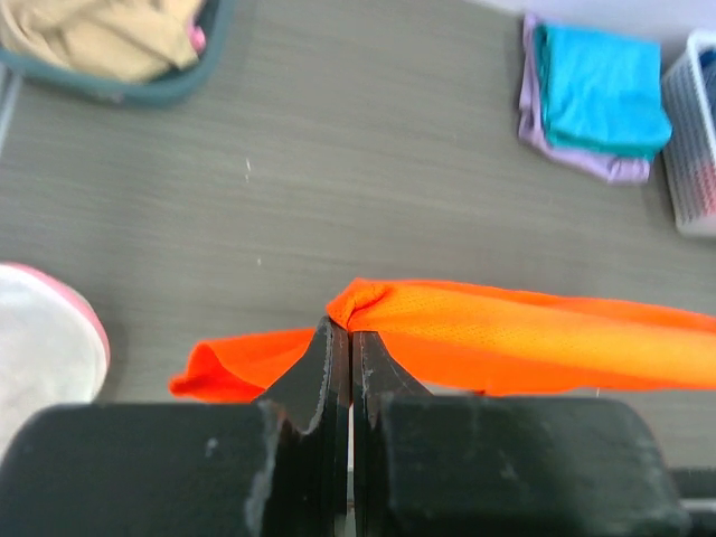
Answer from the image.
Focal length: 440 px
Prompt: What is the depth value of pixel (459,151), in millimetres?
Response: 619 millimetres.

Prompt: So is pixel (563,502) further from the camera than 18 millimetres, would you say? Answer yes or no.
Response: Yes.

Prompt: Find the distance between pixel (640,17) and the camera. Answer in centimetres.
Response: 70.8 centimetres.

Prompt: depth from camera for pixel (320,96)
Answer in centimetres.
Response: 56.9 centimetres.

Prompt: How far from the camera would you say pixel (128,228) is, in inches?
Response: 18.2 inches.

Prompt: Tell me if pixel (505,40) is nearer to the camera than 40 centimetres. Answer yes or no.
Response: No.

